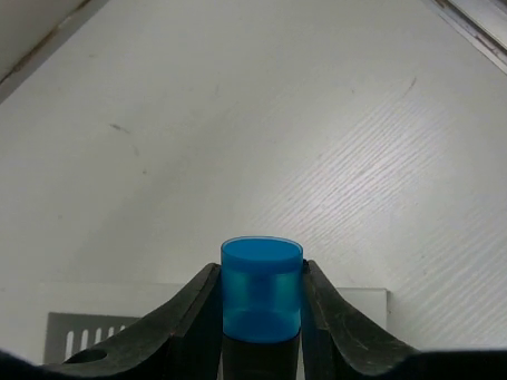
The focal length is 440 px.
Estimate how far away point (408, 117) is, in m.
0.326
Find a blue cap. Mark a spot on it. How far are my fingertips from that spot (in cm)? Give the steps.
Where the fingertips would meet: at (263, 272), depth ≈ 14.9 cm
Blue cap: at (262, 290), depth ≈ 13.1 cm
Ahead = object depth − fingertip depth = 13.1 − 14.9 = -1.8 cm
Right of the fingertips ≈ 0.0 cm
Down from the fingertips ≈ 0.3 cm
Straight-line distance = √(ahead² + right² + down²) = √((-1.8)² + 0.0² + 0.3²) = 1.8 cm
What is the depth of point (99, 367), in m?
0.064
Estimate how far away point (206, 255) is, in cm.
35.0
